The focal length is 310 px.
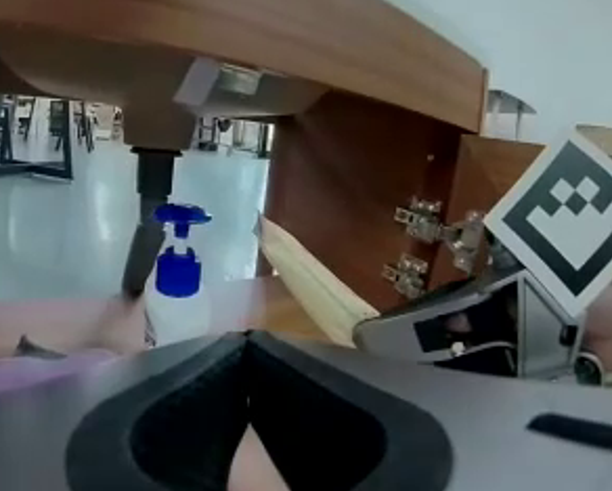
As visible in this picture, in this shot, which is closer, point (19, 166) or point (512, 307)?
point (512, 307)

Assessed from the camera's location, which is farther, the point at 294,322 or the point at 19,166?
the point at 19,166

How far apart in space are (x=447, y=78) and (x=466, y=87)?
42mm

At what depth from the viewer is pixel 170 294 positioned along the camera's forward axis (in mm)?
188

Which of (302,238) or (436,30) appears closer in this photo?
(436,30)

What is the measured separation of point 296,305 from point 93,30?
0.401m

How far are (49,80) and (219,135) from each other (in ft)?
18.280

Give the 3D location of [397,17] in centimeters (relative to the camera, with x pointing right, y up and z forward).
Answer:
(7.2, 15.6, 18.9)

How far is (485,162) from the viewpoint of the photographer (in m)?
0.293

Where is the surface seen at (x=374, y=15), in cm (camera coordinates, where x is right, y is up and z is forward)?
(5.1, 14.6, 17.5)

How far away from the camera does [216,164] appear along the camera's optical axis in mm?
3252

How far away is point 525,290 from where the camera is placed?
149 mm

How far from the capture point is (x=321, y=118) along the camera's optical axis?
0.488 meters

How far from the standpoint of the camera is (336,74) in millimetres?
169

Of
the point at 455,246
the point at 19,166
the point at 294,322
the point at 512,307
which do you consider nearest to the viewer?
the point at 512,307

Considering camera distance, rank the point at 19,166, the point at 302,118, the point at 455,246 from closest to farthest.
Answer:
the point at 455,246 → the point at 302,118 → the point at 19,166

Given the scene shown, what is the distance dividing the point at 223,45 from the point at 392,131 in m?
0.315

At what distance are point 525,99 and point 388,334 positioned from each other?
2409 millimetres

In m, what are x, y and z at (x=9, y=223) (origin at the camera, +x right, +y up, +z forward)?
(-0.982, 0.022, 0.784)

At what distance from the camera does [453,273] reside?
344mm

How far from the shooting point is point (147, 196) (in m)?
0.295

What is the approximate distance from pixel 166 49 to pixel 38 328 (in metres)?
0.317

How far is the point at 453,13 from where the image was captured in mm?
2032
